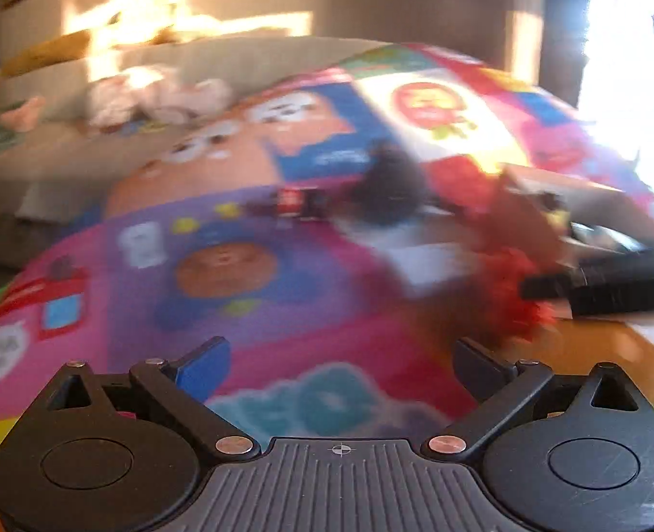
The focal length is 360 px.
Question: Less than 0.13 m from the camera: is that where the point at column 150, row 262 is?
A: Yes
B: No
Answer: B

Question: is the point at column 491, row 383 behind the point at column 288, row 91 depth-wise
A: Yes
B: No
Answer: B

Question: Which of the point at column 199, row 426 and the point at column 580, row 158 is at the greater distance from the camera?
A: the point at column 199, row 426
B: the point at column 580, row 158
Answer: B

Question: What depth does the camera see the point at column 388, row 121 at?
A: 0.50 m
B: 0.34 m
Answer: A

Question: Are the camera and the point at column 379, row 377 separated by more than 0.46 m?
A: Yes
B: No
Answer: B

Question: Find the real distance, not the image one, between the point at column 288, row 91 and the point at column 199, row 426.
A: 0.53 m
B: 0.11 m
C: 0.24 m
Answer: A

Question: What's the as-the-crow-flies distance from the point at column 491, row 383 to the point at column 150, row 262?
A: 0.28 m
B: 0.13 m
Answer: A

